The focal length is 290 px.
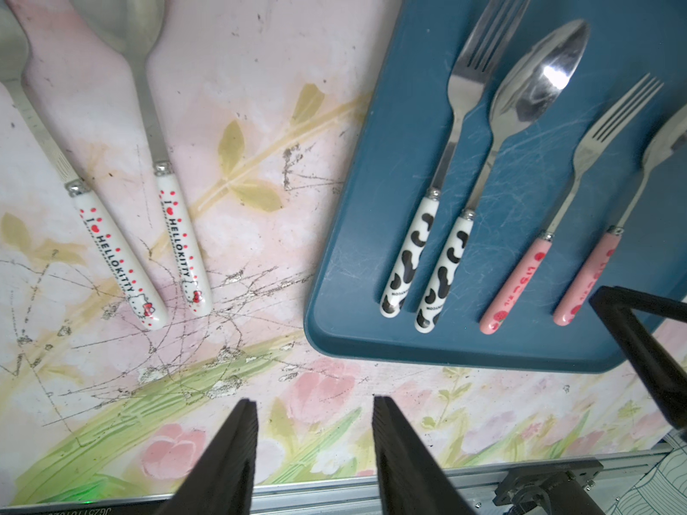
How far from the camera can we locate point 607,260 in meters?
0.271

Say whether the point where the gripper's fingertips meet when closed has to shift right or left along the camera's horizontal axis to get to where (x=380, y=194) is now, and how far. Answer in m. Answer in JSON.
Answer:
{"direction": "right", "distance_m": 0.031}

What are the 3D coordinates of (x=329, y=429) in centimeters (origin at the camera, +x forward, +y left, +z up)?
(27.6, 1.5, -15.2)

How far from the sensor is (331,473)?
1.018 feet

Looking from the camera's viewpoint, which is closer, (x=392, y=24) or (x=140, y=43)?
(x=140, y=43)

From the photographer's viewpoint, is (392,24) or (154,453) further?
(154,453)

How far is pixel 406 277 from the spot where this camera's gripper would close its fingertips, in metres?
0.117

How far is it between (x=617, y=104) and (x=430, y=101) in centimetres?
12.7

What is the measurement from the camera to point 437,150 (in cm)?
17.6

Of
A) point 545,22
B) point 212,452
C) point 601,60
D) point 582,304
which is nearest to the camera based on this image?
point 212,452

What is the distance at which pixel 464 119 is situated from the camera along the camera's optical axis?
0.172 meters

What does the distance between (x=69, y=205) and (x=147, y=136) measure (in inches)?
2.11

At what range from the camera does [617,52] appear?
0.184 meters

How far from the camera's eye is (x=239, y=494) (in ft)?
0.255

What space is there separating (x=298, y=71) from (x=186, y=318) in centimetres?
15.2

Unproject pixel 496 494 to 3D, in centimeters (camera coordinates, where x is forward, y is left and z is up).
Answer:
(46.1, -22.6, -33.2)

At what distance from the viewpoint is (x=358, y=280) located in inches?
8.00

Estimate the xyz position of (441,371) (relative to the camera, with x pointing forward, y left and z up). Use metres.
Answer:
(0.287, -0.091, -0.101)

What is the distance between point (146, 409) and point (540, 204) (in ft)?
1.038

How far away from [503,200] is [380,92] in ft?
0.373

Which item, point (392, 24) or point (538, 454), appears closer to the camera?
point (392, 24)

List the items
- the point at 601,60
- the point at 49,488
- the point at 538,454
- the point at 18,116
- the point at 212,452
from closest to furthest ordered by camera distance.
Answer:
the point at 212,452
the point at 18,116
the point at 601,60
the point at 49,488
the point at 538,454

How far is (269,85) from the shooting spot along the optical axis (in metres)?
0.138

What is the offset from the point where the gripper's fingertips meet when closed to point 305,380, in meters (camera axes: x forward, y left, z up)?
(0.141, 0.023, -0.045)

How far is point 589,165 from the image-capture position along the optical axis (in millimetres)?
211

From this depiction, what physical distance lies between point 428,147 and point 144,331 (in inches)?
8.06

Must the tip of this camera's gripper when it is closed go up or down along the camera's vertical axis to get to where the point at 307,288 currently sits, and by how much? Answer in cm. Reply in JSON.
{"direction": "up", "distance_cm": 2.9}
